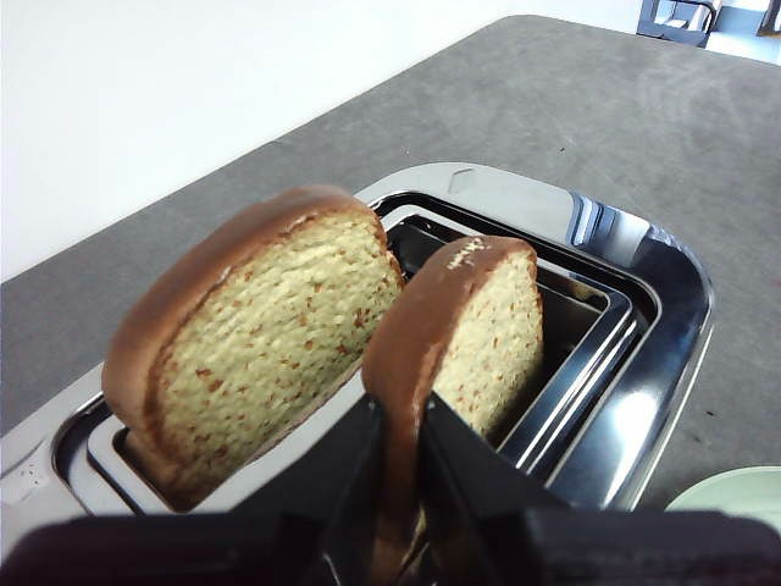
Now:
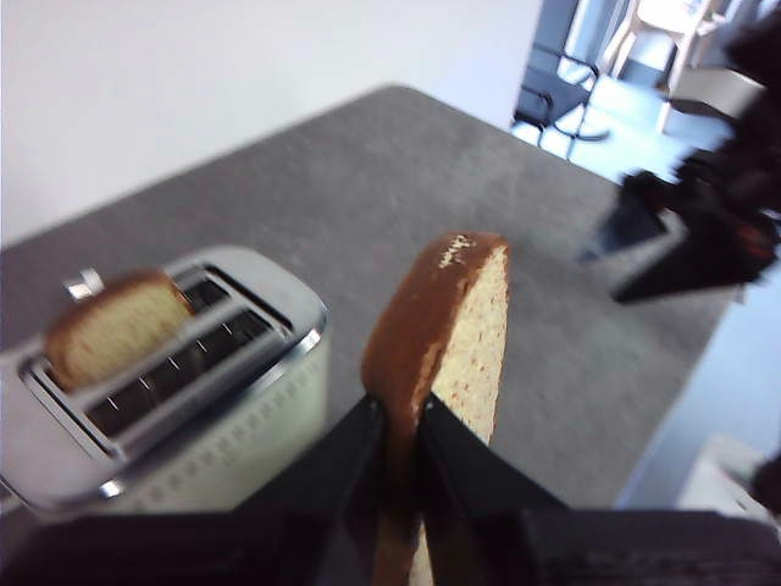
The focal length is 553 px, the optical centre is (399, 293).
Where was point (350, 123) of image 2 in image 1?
[474, 60]
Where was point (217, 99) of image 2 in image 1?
[314, 31]
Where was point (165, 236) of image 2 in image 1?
hidden
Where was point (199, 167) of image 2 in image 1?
[297, 129]
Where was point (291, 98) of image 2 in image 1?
[399, 32]
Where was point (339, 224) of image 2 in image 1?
hidden
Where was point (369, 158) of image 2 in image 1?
[512, 93]
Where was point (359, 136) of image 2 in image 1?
[490, 71]
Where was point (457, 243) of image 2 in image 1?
moved
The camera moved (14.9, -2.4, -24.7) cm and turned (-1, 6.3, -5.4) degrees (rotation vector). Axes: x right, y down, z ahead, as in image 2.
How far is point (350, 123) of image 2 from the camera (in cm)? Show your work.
In image 1: (474, 60)
Lens distortion: small
Without the rotation = (474, 60) rotated by (1, -6.3, 5.4) degrees = (435, 56)
Parallax in x = 435 - 350 = 85 px
Pixels from centre = 435 - 399 = 36 px
Depth = (focal length · move right - pixels from centre · move ahead) / parallax = (553 · 14.9 - 36 · (-24.7)) / 85 = (8239.7 - (-889.2)) / 85 = 9128.9 / 85 = 107.4 cm
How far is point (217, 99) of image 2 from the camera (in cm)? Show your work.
In image 1: (314, 31)
Lens distortion: small
Without the rotation = (314, 31) rotated by (1, -6.3, 5.4) degrees = (276, 3)
Parallax in y = 3 - 99 = -96 px
Pixels from centre = 3 - 293 = -290 px
Depth = (focal length · move down - pixels from centre · move ahead) / parallax = (553 · (-2.4) - (-290) · (-24.7)) / (-96) = (-1327.2 - 7163) / (-96) = -8490.2 / (-96) = 88.4 cm
